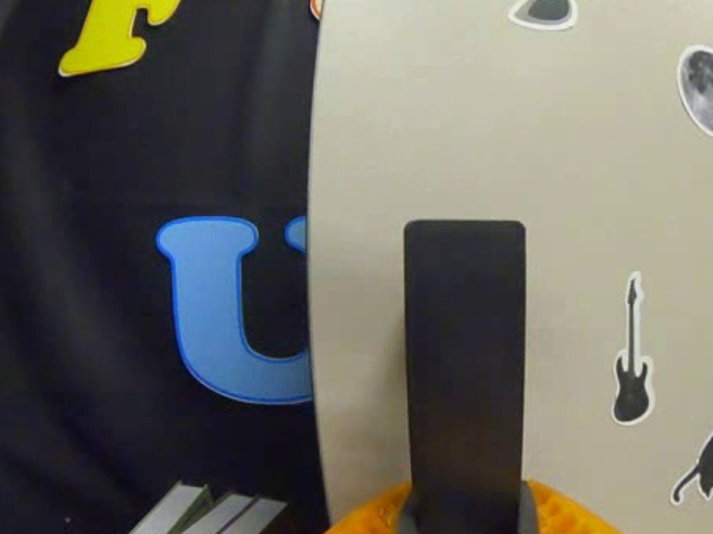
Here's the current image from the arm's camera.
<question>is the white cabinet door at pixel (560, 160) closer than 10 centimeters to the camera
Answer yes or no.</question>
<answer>no</answer>
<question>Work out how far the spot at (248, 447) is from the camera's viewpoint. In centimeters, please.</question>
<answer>approx. 72.9 centimeters</answer>
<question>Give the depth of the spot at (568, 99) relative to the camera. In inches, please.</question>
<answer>approx. 6.9 inches</answer>
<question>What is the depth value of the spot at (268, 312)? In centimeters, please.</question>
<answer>approx. 72.5 centimeters</answer>
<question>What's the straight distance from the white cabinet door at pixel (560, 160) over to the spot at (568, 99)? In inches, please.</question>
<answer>approx. 1.1 inches</answer>
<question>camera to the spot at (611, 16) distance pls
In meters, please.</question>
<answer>approx. 0.176 meters</answer>
